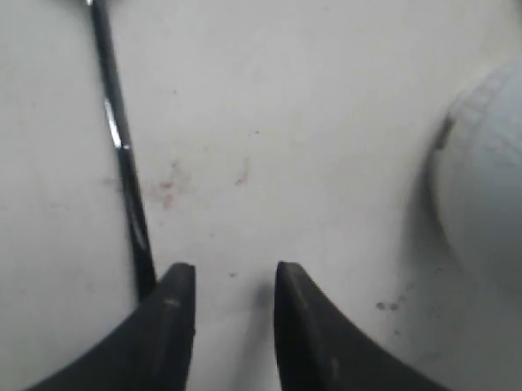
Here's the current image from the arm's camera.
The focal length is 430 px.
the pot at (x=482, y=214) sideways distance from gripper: Right: 6.5cm.
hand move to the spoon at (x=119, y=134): Left: 2.9cm, up: 4.3cm, forward: 0.7cm.
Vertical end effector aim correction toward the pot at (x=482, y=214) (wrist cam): Up.
